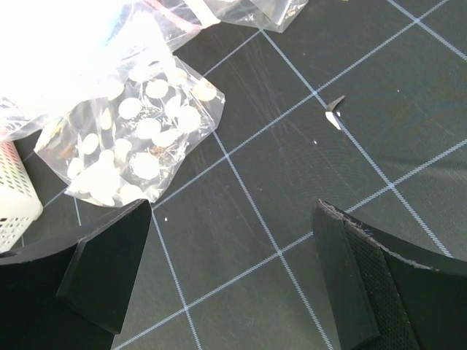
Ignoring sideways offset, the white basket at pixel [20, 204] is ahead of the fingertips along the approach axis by 11.6 cm.
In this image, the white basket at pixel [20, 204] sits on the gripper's left.
